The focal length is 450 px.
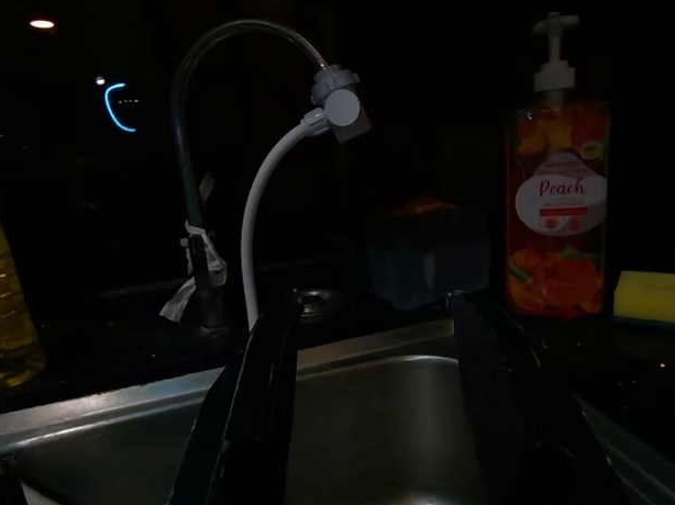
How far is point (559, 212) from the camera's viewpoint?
41.3 centimetres

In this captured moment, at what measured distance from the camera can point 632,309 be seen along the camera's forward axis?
41.8cm

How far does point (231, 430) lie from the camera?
0.07 m

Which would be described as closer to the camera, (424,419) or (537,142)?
(537,142)

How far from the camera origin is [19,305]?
417 mm

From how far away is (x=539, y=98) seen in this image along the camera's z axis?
0.41 m

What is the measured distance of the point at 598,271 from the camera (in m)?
0.43

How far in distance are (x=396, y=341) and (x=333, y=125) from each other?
0.792ft

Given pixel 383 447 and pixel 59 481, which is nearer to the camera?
pixel 59 481

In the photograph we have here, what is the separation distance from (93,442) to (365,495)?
0.890 ft

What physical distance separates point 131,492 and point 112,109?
1.223 feet

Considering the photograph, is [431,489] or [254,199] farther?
[431,489]

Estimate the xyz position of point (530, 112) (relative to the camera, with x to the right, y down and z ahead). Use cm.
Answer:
(17.7, -12.9, 40.3)

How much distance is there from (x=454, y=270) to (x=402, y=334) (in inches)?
3.74

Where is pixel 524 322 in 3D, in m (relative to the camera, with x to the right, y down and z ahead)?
(0.187, 0.070, 0.444)

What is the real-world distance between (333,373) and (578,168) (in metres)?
0.30

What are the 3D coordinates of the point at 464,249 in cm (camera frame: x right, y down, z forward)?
(14.4, -0.4, 50.3)

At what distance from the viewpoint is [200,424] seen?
67 mm

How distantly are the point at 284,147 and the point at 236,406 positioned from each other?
12.43 inches

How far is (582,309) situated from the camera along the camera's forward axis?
0.44 m

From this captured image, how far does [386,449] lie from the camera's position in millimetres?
471
